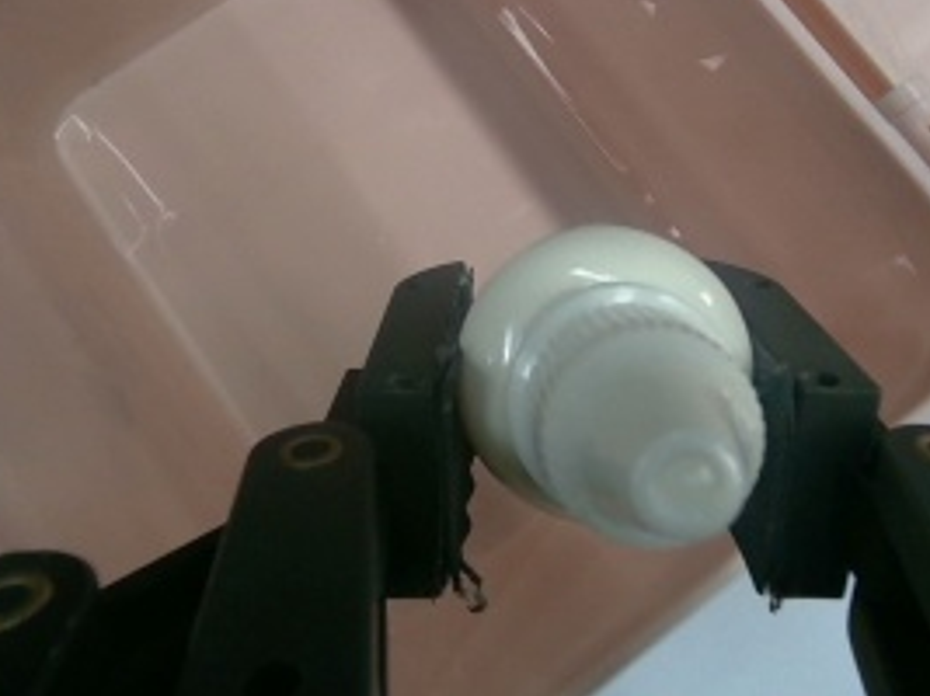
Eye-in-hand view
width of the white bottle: 3.1 centimeters.
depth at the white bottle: 7.3 centimeters.
